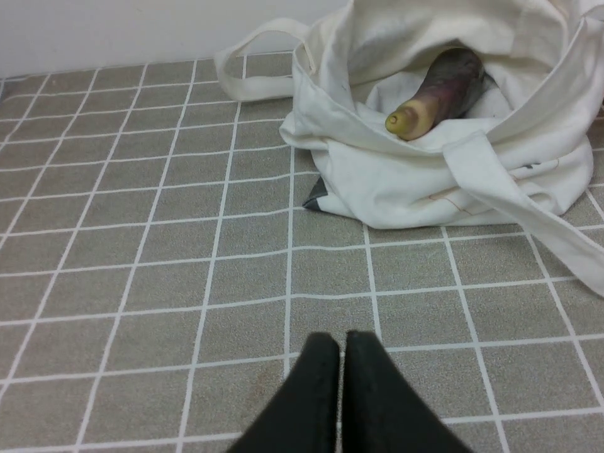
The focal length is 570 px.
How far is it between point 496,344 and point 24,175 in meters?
0.36

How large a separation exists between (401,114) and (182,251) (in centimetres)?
15.9

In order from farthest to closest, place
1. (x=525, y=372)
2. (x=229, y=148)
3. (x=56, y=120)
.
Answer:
1. (x=56, y=120)
2. (x=229, y=148)
3. (x=525, y=372)

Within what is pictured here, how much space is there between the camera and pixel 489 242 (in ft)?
1.09

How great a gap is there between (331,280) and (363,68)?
0.637 feet

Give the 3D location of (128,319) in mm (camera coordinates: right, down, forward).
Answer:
(-96, 52, 321)

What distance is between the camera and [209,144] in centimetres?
44.9

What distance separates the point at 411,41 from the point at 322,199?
166 millimetres

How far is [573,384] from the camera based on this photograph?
0.848ft

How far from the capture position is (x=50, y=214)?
403mm

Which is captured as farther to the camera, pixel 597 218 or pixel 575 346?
pixel 597 218

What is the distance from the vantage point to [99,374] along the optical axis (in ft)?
0.97

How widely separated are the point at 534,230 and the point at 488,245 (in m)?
0.05

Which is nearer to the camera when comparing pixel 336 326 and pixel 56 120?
pixel 336 326

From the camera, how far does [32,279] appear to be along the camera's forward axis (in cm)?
35.5

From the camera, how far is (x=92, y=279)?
0.35 meters

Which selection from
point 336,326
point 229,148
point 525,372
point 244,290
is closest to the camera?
point 525,372

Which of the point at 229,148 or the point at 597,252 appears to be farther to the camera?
the point at 229,148

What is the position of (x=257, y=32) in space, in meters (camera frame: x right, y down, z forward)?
(-0.032, -0.140, 0.414)

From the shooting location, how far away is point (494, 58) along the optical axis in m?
0.43

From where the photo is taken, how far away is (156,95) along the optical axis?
520 millimetres

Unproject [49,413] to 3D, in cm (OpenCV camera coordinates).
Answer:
(-12.2, 9.1, 28.2)
